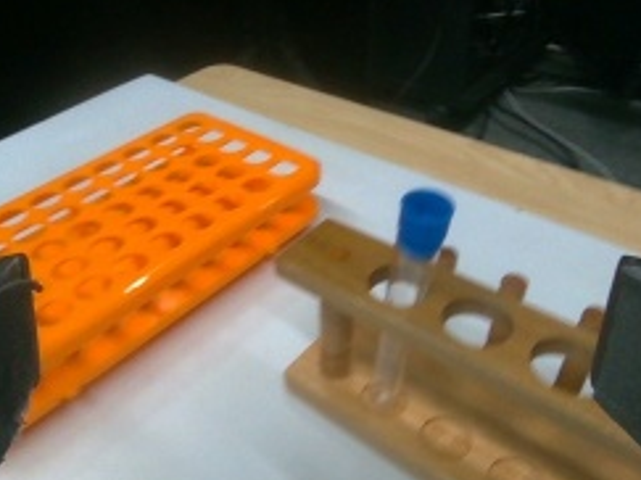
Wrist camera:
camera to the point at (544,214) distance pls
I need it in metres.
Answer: 0.416 metres.
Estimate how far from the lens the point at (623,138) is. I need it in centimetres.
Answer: 170.3 centimetres.
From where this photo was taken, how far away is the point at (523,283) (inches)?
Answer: 9.0 inches.
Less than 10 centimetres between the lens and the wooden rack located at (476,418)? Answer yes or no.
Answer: No.
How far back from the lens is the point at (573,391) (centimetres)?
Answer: 18.2 centimetres.
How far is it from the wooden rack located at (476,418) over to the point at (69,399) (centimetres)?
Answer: 19.1 centimetres.
